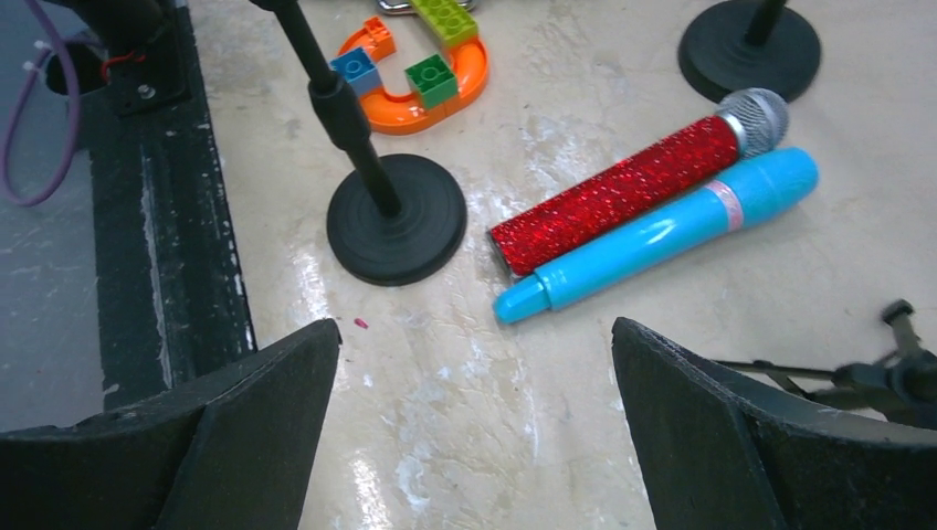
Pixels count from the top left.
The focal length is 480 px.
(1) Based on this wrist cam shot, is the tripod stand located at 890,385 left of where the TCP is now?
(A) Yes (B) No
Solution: (B)
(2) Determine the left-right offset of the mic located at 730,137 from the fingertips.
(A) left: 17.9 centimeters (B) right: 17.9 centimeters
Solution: (B)
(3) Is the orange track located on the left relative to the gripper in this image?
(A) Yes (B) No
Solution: (A)
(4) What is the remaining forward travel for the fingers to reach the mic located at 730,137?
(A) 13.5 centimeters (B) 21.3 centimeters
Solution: (B)
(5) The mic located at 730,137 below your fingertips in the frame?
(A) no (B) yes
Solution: (A)
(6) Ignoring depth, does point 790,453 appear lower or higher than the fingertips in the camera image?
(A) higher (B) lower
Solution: (B)
